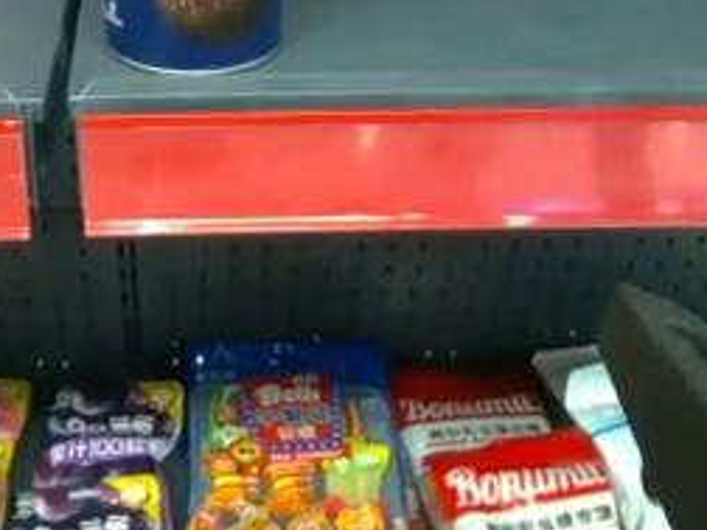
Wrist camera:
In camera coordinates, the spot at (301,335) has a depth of 77.0 cm.
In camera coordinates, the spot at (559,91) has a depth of 31.7 cm.
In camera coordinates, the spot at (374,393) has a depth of 73.0 cm.
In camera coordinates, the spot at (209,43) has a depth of 31.1 cm.
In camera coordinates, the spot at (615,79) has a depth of 32.4 cm.
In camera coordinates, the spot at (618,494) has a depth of 68.5 cm.
